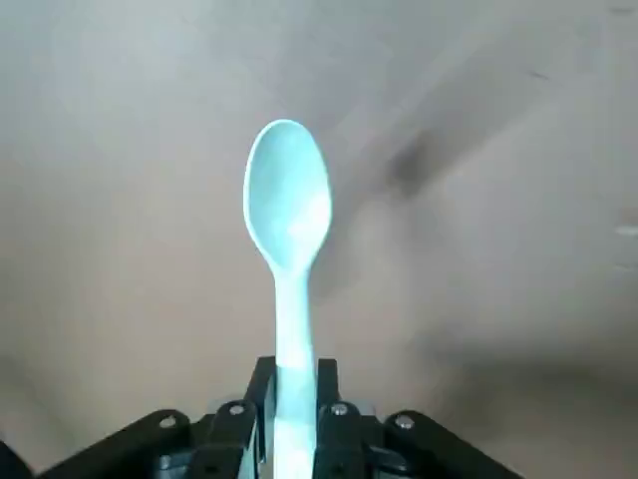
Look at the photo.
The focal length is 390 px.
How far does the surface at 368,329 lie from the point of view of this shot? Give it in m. About 0.219 m from the camera.
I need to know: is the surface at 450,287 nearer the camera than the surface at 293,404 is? No
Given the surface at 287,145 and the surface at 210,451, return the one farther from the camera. Probably the surface at 287,145.
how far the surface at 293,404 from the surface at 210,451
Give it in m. Close to 0.050 m.
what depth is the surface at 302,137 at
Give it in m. Looks like 0.143 m.
